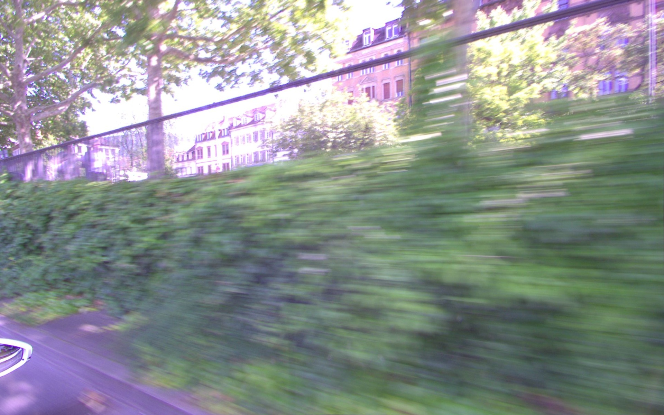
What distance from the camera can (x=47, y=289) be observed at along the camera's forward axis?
550 centimetres

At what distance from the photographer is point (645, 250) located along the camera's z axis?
1750 mm

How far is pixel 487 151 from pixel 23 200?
750cm

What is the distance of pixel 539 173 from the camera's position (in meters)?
2.12

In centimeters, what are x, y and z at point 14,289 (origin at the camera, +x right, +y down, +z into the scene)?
(-509, 117, 544)

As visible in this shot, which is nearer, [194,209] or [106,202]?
[194,209]

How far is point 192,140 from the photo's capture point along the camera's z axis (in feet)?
14.4

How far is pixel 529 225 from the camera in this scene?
1.94 metres

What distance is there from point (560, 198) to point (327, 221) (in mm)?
1466

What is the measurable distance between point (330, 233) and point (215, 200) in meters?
1.60

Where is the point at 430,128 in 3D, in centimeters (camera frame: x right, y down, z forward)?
(78, -65, 270)

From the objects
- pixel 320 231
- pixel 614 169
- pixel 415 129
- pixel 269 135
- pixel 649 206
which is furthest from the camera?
pixel 269 135

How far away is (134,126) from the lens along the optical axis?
16.5ft

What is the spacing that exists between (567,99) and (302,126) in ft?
7.51

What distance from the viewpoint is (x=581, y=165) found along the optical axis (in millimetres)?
2016

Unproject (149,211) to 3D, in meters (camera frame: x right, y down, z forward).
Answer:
(-2.20, -0.03, 4.06)

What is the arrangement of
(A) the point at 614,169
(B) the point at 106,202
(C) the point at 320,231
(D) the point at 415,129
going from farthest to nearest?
1. (B) the point at 106,202
2. (D) the point at 415,129
3. (C) the point at 320,231
4. (A) the point at 614,169

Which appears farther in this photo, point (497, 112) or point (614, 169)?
point (497, 112)

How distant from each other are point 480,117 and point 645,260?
54.9 inches

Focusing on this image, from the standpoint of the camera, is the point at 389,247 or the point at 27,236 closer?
the point at 389,247

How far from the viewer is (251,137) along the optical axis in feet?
12.7

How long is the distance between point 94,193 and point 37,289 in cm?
253

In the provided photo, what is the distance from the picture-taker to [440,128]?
8.67 ft
